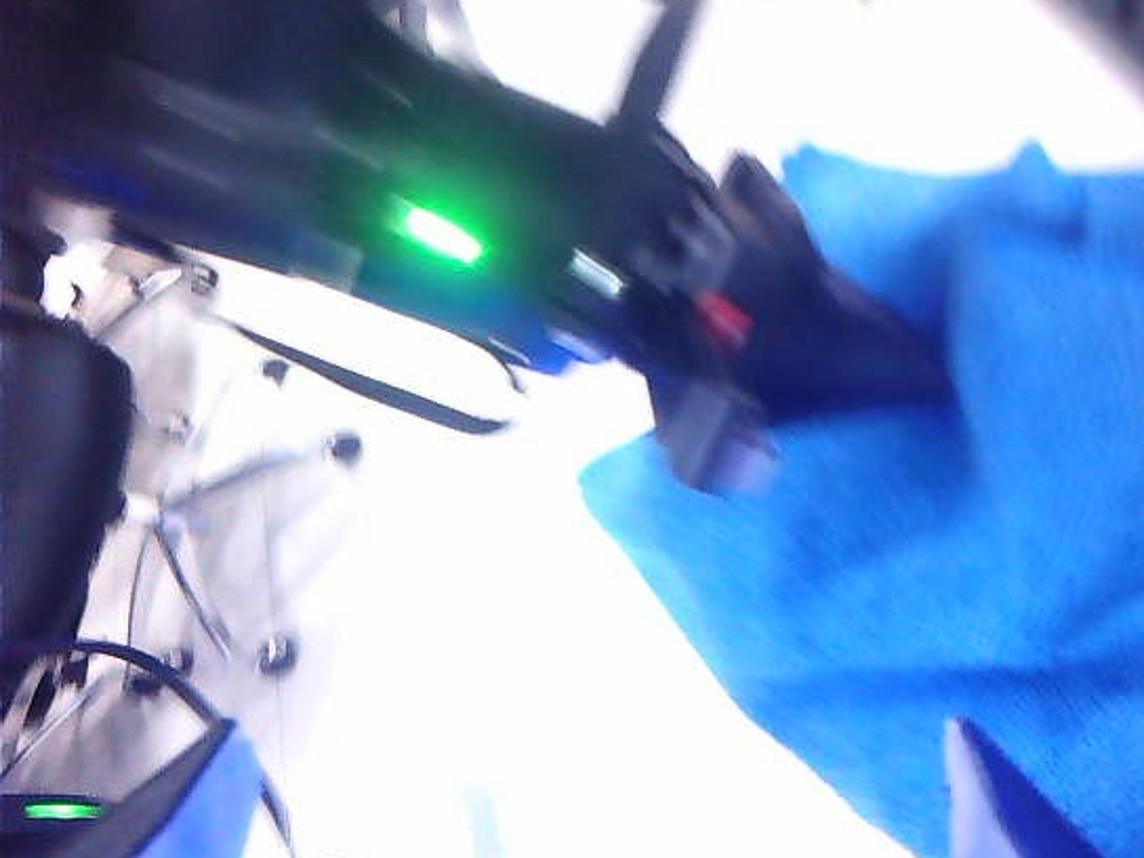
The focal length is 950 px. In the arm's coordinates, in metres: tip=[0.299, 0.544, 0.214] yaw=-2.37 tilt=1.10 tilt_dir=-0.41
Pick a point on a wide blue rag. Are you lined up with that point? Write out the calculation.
Wide blue rag: pixel (1081, 558)
Spot straight below the gripper: (1052, 770)
Error right in the image: about 0.016 m
Error up in the image: about 0.039 m
Image right, in the arm's axes = (cos(yaw), sin(yaw)) = (cos(-2.37), sin(-2.37)) = (-0.717, -0.697)
Image up, in the arm's axes = (-sin(yaw), cos(yaw)) = (0.697, -0.717)
Move = error right * image right + error up * image up = 0.016 * (-0.717, -0.697) + 0.039 * (0.697, -0.717) = (0.016, -0.039) m
Goal = tip + move = (0.299, 0.544) + (0.016, -0.039) = (0.315, 0.505) m
Length of the move = sqrt(0.016^2 + (-0.039)^2) = 0.042 m
Lined up (within 0.02 m)? 0.042 >= 0.02, so no
